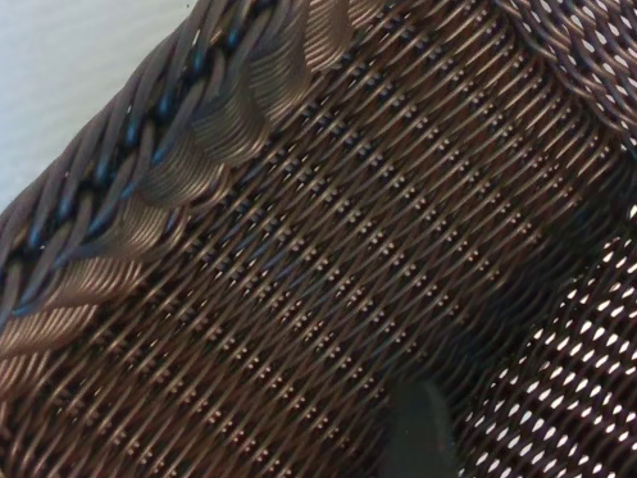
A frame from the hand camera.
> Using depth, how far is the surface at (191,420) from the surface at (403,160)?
11.4 centimetres.
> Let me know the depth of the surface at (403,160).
22.9 centimetres.
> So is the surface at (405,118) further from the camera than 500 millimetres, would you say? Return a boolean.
False
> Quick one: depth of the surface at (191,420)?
22.7 centimetres.
